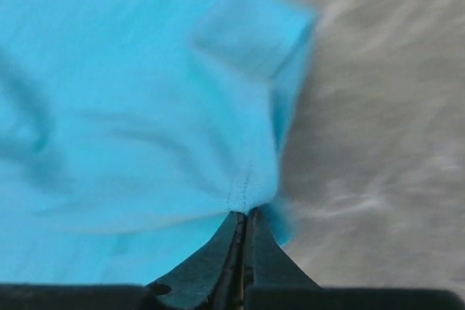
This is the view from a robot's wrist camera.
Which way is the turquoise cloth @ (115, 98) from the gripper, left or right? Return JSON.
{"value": "left"}

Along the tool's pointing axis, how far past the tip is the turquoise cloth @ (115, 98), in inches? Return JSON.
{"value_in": 5.5}

